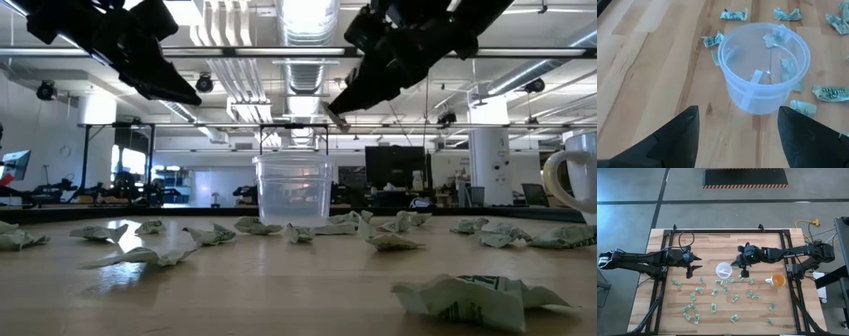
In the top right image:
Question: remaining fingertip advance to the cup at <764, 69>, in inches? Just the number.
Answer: 9.1

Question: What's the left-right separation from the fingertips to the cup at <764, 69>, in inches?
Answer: 2.3 to the right

